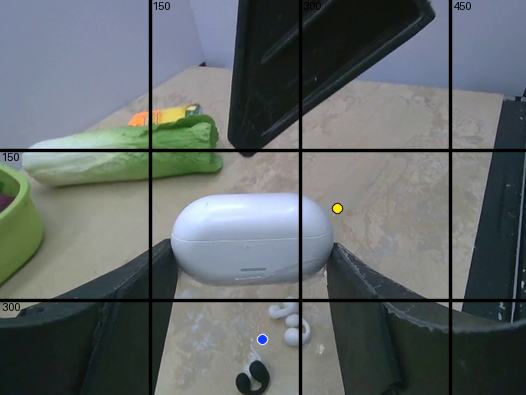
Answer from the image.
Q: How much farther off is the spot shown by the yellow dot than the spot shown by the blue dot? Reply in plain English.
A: The depth gap between the spot shown by the blue dot and the farther spot shown by the yellow dot is 0.106 metres.
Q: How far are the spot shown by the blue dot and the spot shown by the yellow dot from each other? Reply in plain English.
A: The distance from the spot shown by the blue dot to the spot shown by the yellow dot is 0.179 metres.
